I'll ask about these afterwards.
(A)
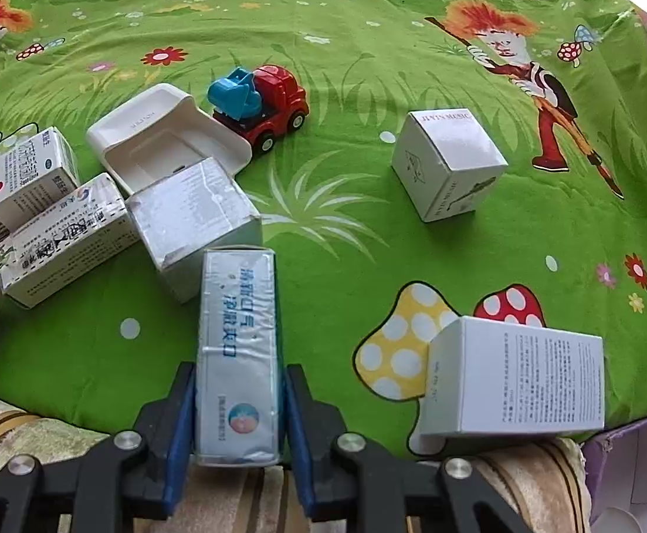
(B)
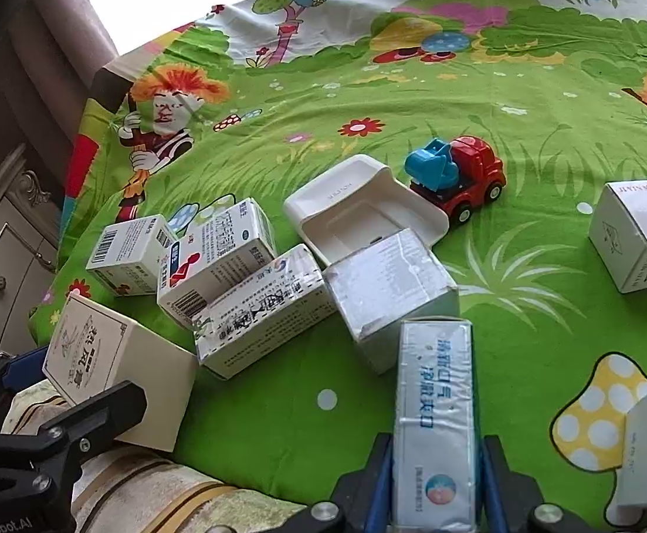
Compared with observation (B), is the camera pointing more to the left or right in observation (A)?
Right

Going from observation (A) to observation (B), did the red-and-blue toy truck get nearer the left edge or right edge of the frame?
Right edge

